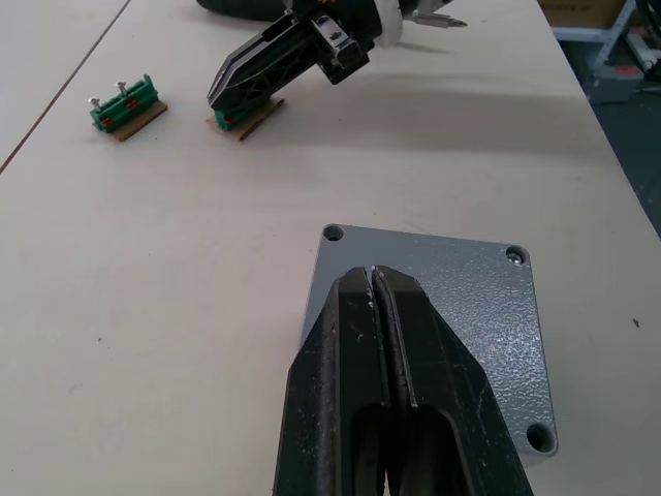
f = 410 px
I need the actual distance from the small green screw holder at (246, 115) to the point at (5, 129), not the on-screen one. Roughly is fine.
0.17 meters.

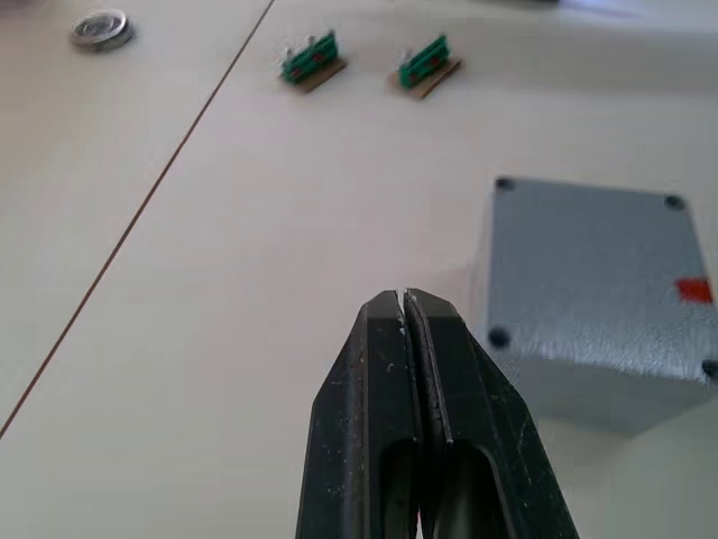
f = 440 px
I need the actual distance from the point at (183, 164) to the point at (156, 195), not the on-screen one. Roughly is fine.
0.03 meters.

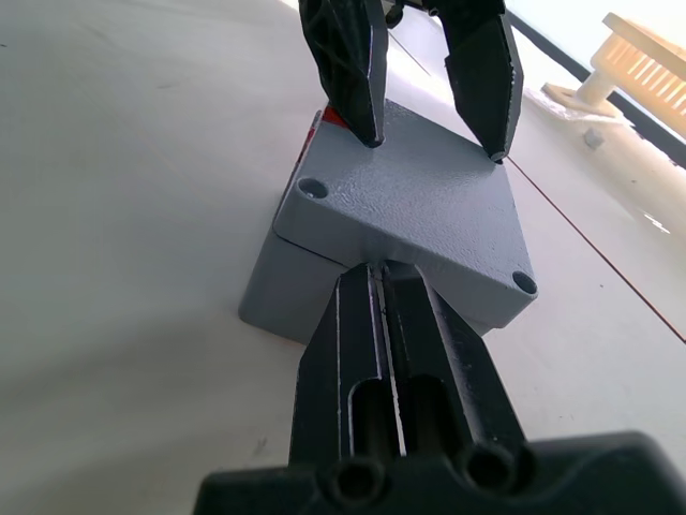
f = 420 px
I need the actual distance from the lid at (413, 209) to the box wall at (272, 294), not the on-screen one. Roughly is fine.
0.05 meters.

